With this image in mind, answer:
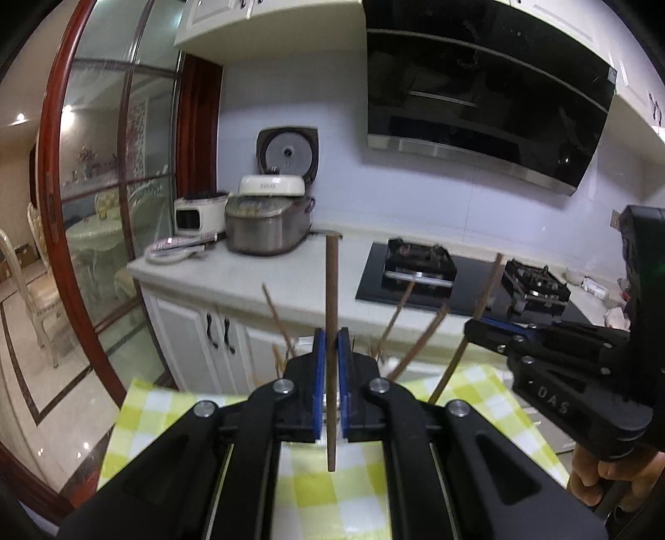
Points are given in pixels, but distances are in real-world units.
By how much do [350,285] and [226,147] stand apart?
3.001ft

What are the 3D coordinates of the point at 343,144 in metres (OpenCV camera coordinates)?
(0.048, -0.513, 0.927)

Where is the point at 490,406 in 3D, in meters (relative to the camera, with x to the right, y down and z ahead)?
(0.326, 0.275, 0.401)

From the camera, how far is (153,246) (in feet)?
2.423

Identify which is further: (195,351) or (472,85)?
(195,351)

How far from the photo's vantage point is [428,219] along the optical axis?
0.972m

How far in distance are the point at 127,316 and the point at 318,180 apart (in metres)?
1.015

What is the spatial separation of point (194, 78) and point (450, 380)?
4.922ft

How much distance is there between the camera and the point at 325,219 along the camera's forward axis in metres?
1.074

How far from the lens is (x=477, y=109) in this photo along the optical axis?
599mm

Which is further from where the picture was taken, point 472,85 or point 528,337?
point 472,85

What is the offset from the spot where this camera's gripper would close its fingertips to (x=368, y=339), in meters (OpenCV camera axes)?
(0.082, 0.116, 0.435)

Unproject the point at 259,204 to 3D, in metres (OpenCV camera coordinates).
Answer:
(-0.217, -0.204, 0.725)

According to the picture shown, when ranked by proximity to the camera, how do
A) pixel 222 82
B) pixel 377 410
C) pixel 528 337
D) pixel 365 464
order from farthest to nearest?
pixel 222 82, pixel 365 464, pixel 528 337, pixel 377 410

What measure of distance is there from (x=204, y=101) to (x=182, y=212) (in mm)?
616

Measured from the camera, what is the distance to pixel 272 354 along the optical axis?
2.197ft

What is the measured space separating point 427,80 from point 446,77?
0.206 ft

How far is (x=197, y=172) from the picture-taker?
3.467 feet

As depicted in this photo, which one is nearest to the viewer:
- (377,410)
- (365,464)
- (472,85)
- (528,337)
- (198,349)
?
(377,410)

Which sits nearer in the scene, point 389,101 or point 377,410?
point 377,410

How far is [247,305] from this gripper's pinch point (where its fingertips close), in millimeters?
494

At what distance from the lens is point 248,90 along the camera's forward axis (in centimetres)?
90.2

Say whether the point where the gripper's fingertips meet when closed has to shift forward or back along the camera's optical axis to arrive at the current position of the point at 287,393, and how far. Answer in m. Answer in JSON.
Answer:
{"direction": "back", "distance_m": 0.058}

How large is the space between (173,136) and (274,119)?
0.486m

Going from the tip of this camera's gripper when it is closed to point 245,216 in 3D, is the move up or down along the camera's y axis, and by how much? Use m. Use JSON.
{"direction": "up", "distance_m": 0.204}

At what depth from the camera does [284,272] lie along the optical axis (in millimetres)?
703

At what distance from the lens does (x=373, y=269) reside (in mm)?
737
